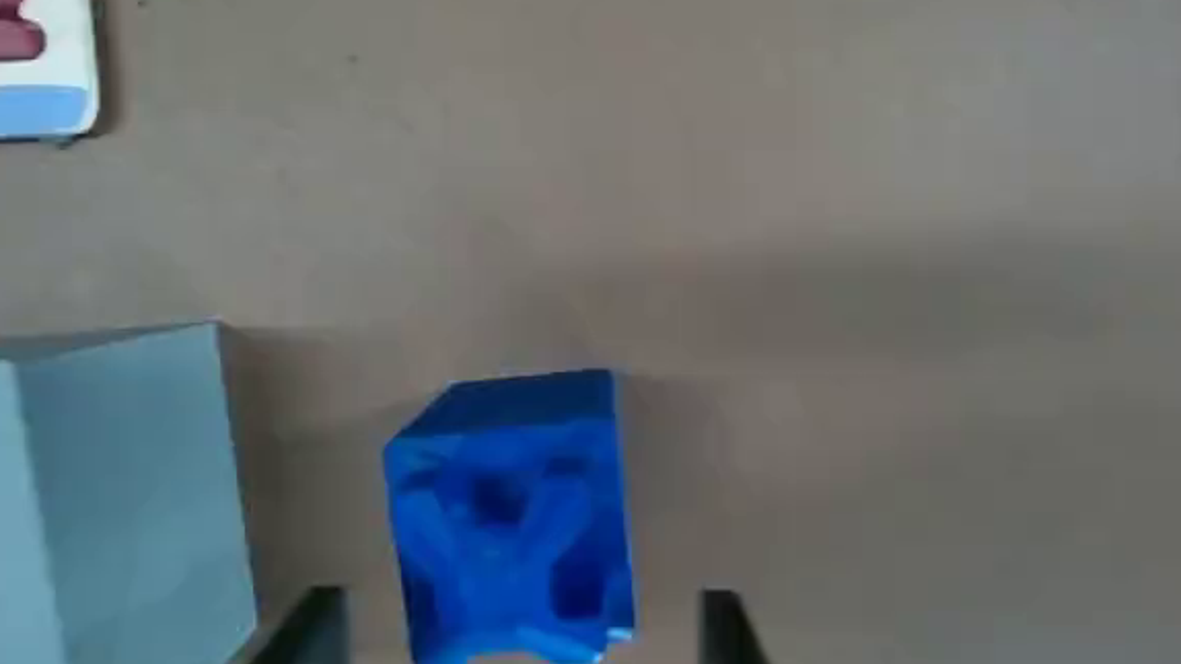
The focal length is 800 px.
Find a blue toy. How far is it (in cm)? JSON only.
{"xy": [509, 519], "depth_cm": 14.6}
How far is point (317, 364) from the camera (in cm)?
21.9
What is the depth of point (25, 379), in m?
0.144
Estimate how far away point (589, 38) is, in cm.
20.7
